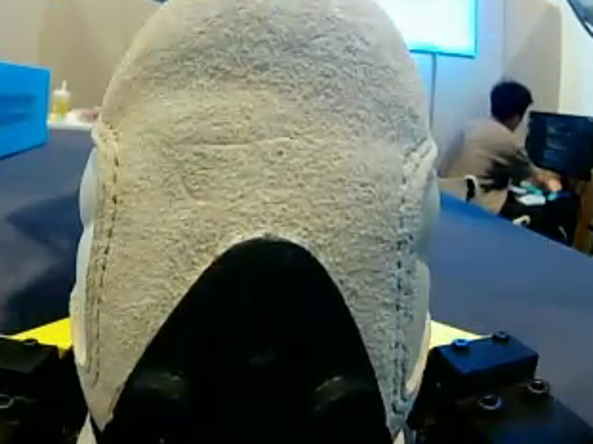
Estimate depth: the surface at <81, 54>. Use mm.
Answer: Looks like 2160 mm.
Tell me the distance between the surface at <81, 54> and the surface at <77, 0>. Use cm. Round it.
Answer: Approximately 38 cm.
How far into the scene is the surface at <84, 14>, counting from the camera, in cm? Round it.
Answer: Estimated at 208 cm.
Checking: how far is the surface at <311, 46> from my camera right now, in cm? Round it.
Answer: Approximately 5 cm.
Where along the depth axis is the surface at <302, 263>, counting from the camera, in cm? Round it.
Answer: That's 5 cm.
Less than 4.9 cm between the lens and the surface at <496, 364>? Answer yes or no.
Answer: no
